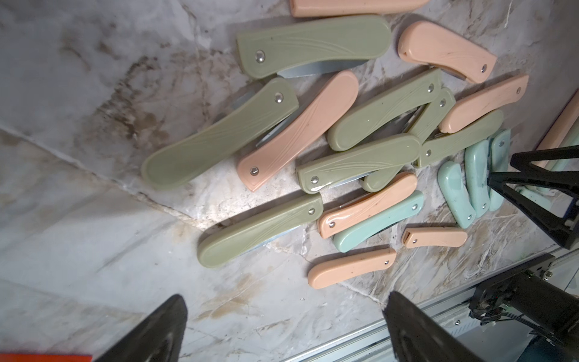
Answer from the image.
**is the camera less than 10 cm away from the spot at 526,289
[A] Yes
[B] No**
B

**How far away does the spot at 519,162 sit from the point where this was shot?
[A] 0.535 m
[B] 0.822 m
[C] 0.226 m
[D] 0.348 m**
C

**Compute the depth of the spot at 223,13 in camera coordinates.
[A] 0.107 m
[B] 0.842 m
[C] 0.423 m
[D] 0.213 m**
A

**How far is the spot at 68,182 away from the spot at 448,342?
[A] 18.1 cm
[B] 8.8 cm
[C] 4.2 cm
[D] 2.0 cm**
A

